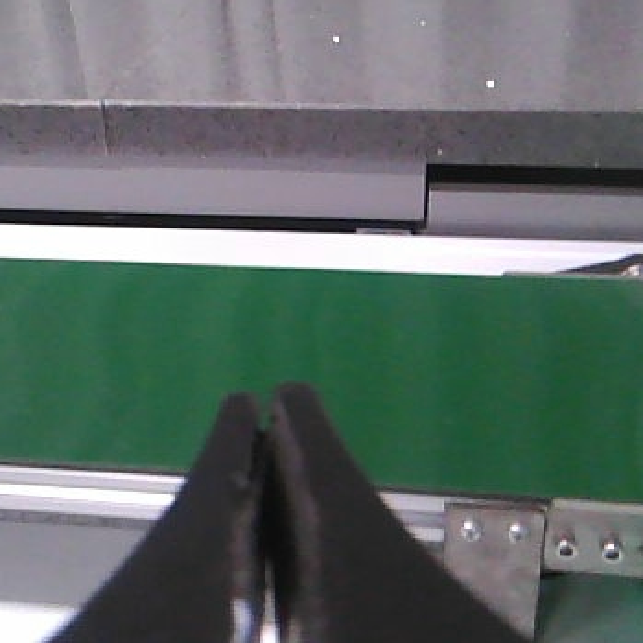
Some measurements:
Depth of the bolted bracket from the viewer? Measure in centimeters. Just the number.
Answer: 31.6
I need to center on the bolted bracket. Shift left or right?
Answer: right
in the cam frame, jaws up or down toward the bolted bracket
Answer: down
